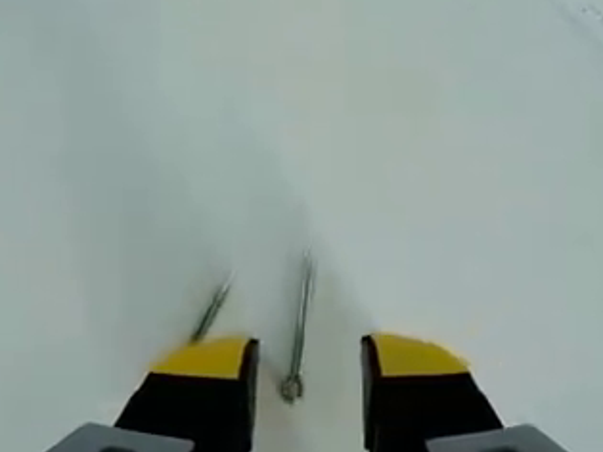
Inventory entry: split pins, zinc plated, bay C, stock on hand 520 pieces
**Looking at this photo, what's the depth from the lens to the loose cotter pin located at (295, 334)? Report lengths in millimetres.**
140

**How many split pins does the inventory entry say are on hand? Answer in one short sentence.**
The entry lists 520 pieces on hand.

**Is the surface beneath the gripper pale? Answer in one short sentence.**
Yes, the surface is pale.

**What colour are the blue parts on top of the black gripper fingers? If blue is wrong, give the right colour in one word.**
Yellow

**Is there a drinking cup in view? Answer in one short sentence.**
No, there is no cup in view.

